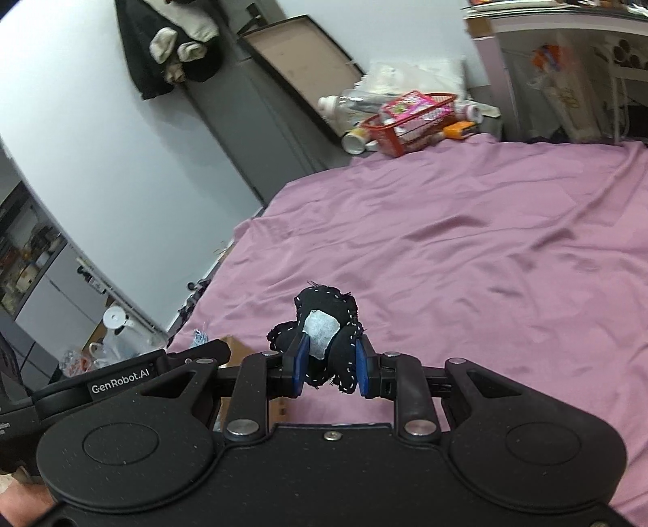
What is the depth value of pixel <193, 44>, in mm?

805

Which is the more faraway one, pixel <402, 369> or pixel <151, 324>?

pixel <151, 324>

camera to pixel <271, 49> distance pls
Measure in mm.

653

